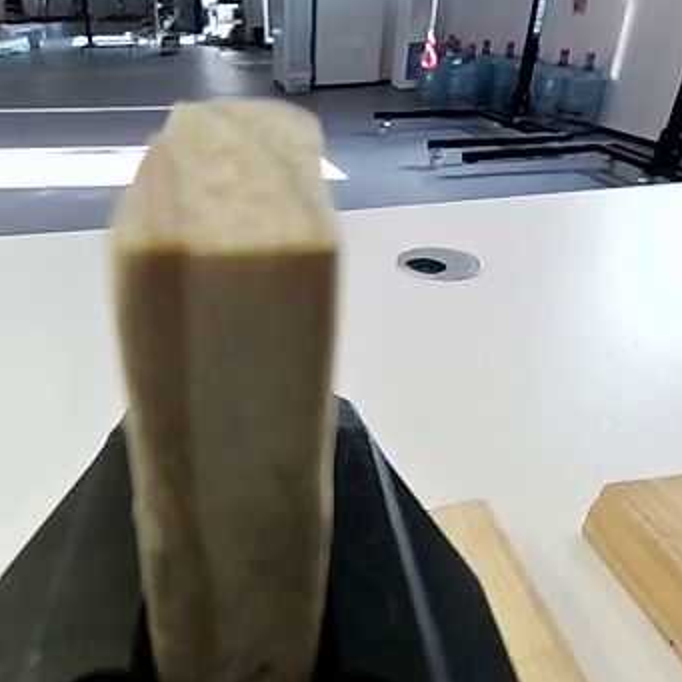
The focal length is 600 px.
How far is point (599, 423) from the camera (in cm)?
28.2
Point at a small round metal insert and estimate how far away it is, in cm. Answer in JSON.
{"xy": [425, 263], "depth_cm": 44.1}
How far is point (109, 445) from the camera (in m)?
0.079
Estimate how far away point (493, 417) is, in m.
0.286
